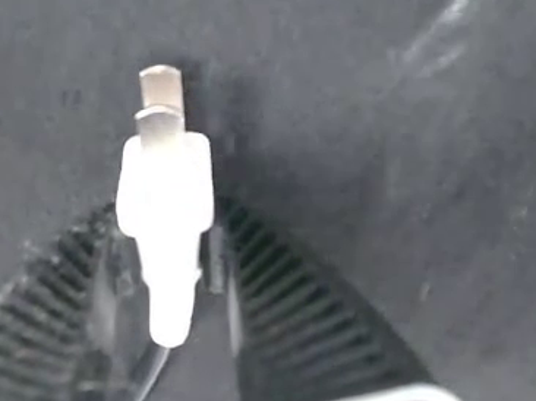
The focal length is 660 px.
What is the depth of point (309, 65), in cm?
10.8
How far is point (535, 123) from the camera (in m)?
0.110
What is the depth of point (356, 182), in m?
0.117
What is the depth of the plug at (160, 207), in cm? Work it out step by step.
Real size: about 1.6 cm
Edge pixels: (116, 207), (213, 207)
Apparent size = 213 - 116 = 97 px
Distance = focal length * real size / apparent size = 660 * 1.6 / 97 = 10.9 cm
